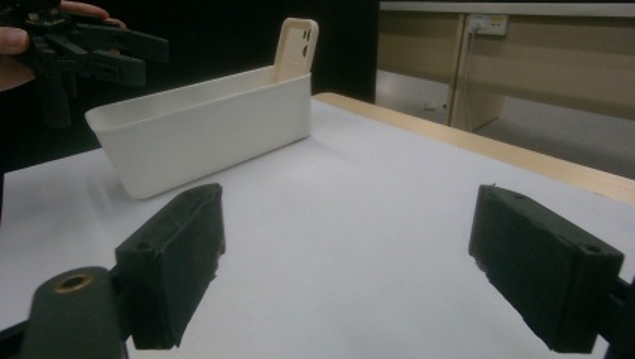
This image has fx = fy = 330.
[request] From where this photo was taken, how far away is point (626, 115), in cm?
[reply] 127 cm
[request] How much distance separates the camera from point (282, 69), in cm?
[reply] 50 cm
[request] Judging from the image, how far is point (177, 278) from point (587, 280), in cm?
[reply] 9 cm
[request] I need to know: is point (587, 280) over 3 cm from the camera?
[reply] Yep
